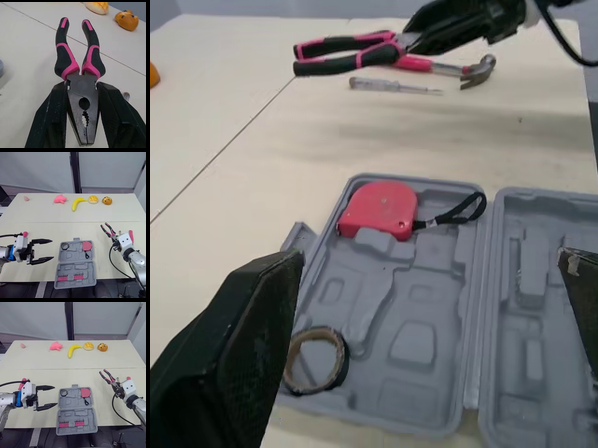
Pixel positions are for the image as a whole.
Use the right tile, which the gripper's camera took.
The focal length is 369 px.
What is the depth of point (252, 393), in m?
0.066
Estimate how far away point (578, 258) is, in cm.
9.2
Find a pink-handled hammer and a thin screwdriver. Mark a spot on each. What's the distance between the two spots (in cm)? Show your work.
Pink-handled hammer: pixel (478, 69), depth ≈ 46.7 cm
Thin screwdriver: pixel (394, 85), depth ≈ 47.6 cm
Difference across the image ≈ 11.0 cm
Depth difference = 47.6 - 46.7 = 0.9 cm
Straight-line distance = √(difference across the image² + depth difference²) = √(11.0² + 0.9²) = 11.0 cm
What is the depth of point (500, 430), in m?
0.181
